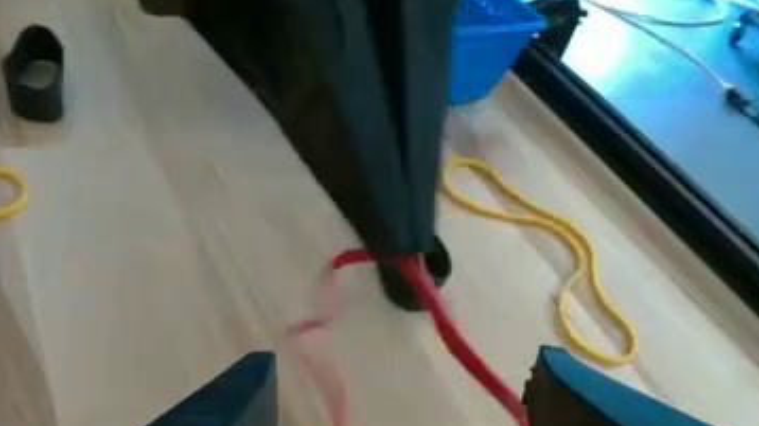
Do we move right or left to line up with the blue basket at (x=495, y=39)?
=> Right for the blue basket at (x=495, y=39).
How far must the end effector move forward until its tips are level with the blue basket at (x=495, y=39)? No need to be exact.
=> The blue basket at (x=495, y=39) is 11 inches ahead.
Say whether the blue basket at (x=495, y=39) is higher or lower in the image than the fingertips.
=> In the image, the blue basket at (x=495, y=39) appears higher than the fingertips.
